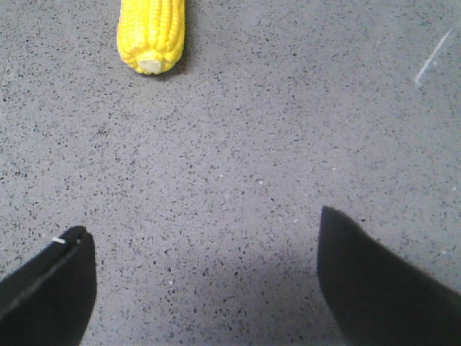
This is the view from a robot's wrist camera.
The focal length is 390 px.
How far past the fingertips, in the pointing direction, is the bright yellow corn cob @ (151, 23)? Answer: About 21 cm.
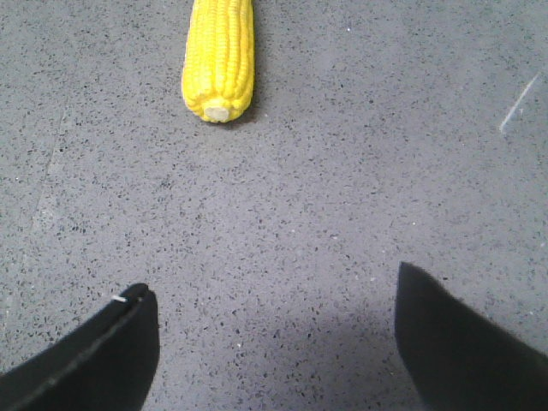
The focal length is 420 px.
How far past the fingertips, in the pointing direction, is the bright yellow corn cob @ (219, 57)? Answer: About 21 cm.
